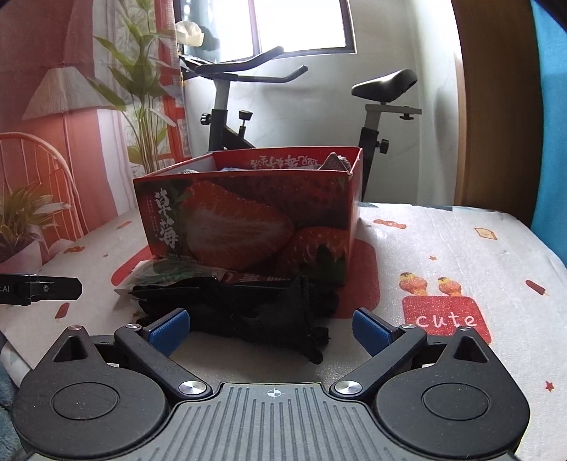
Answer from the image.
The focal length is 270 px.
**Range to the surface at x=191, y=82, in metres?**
Approximately 1.164 metres.

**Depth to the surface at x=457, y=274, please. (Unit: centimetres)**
Approximately 27.7 centimetres.

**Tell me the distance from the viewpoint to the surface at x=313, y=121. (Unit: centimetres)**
Approximately 110.7 centimetres.

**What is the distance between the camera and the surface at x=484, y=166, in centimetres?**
Approximately 46.1 centimetres.

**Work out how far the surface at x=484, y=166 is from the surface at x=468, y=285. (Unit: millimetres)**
Approximately 422 millimetres.

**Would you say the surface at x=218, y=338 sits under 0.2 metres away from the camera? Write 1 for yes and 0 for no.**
0

